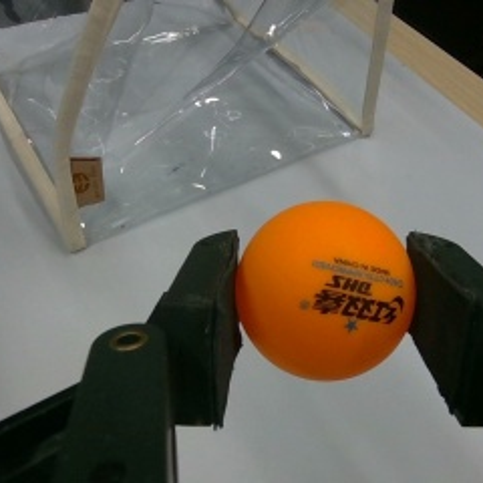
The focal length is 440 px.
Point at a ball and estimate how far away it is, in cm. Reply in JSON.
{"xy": [325, 292], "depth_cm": 6.8}
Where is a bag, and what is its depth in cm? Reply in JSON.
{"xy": [194, 111], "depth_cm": 36.2}
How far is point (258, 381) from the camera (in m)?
0.238
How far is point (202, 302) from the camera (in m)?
0.066
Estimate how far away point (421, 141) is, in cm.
37.3
